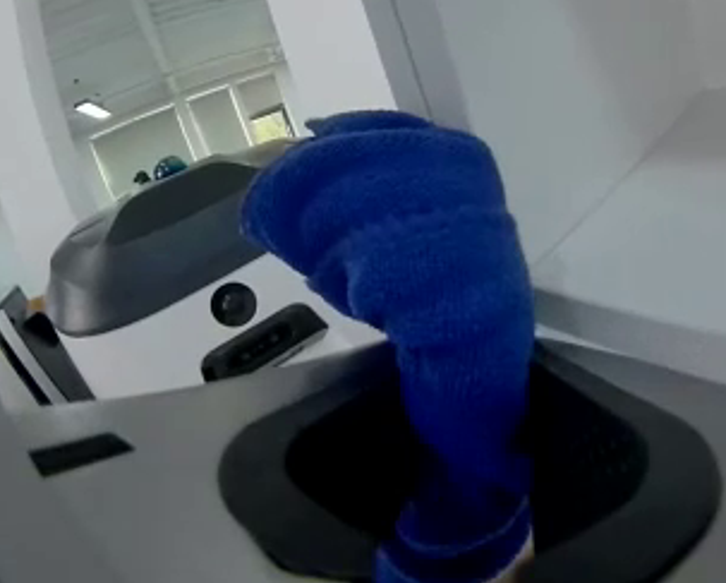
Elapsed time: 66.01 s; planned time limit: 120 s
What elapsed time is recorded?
The recorded elapsed time is 66.01 s.
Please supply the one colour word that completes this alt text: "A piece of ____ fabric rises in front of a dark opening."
Blue
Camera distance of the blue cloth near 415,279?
3.3 inches.
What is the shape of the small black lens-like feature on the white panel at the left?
Round
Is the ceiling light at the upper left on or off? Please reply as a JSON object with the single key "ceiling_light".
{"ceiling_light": "on"}
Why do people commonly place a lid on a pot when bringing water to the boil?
A lid traps heat and steam, so the water boils sooner.
